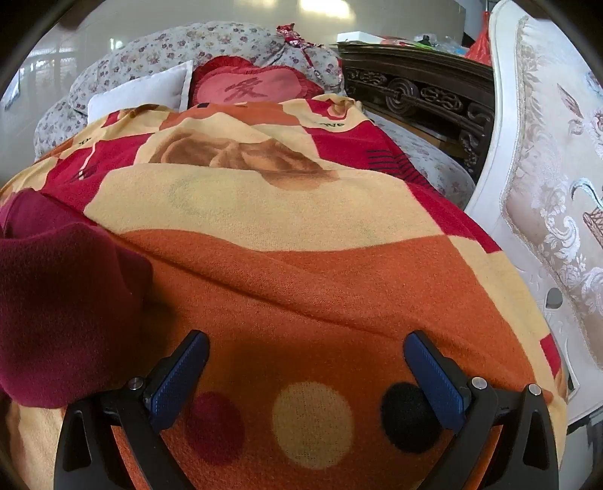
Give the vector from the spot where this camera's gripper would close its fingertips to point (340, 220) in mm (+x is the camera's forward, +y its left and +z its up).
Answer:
(18, -23, 67)

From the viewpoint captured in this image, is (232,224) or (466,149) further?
(466,149)

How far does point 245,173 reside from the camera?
0.545 ft

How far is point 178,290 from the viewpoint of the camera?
10.7 cm

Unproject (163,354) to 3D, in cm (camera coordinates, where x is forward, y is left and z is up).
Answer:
(8.8, 6.4, -4.0)

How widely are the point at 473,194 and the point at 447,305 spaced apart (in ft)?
0.814

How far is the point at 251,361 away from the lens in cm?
9.3

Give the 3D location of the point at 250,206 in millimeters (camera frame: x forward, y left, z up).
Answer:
(143, 34, 39)

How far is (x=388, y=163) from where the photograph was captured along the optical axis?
278 mm

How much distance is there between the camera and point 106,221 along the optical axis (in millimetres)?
112

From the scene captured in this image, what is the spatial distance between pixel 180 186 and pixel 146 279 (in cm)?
7.6

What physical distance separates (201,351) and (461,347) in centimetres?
12.1

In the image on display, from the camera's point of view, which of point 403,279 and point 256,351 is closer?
point 256,351

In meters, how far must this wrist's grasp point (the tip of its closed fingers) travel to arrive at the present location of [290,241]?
0.052

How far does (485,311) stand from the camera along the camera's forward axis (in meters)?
0.101

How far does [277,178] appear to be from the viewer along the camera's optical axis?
170 millimetres

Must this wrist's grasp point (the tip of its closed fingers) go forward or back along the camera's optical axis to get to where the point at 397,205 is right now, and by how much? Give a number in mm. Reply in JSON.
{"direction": "forward", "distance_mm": 29}

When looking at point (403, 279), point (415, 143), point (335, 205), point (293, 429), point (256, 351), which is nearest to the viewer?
point (293, 429)

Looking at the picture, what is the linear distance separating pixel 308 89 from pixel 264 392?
0.772m

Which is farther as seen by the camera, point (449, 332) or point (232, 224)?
point (232, 224)

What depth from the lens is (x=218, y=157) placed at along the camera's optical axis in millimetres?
228

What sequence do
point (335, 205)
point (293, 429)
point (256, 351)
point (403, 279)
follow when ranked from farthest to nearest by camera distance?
point (335, 205), point (403, 279), point (256, 351), point (293, 429)

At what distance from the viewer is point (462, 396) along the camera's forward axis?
0.056 m

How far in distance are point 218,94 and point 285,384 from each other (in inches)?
29.91

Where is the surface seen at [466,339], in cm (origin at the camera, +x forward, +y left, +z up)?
(9.1, -8.1, -3.6)

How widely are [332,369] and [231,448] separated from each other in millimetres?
55

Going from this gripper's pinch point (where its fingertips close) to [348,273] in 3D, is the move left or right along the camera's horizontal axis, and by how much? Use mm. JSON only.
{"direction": "right", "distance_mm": 22}
